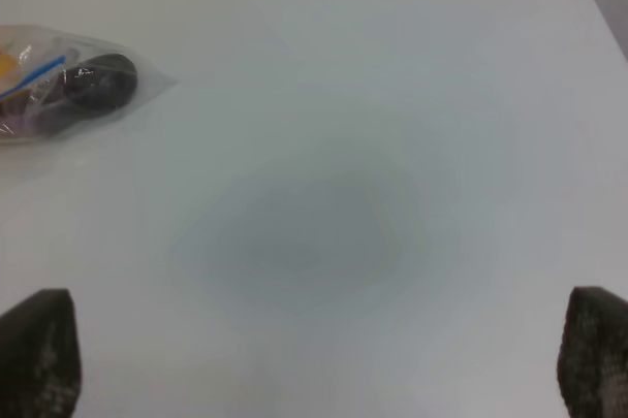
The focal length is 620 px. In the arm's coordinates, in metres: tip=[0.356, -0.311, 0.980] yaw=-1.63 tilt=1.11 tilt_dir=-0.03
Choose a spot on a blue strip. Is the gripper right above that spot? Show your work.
Blue strip: at (43, 69)
Spot straight below the gripper: below the image
Offset right in the image ≈ -0.217 m
Offset up in the image ≈ 0.339 m
Image right, in the arm's axes = (cos(yaw), sin(yaw)) = (cos(-1.63), sin(-1.63)) = (-0.059, -0.998)
Image up, in the arm's axes = (-sin(yaw), cos(yaw)) = (0.998, -0.059)
Move = offset right × image right + offset up × image up = -0.217 × (-0.059, -0.998) + 0.339 × (0.998, -0.059) = (0.351, 0.197) m
Goal = tip + move = (0.356, -0.311) + (0.351, 0.197) = (0.707, -0.114) m
Distance to move = √(0.351² + 0.197²) = 0.403 m
Lined up (within 0.02 m)? 0.403 ≥ 0.02, so no
